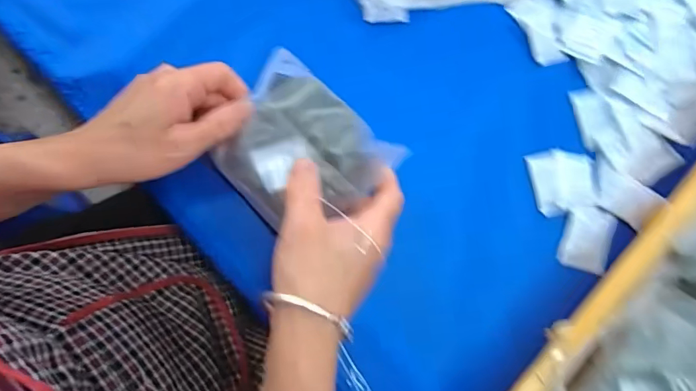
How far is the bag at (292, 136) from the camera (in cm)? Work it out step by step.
Edge pixels: (251, 94), (370, 197)
Actual size ≈ 10.7 cm
Size in the image = sqrt((370 - 251)^2 + (197 - 94)^2) = 157 px
Focal length ≈ 460 px
Depth = focal length * actual size / size in the image = 460 * 10.7 / 157 = 31.4 cm
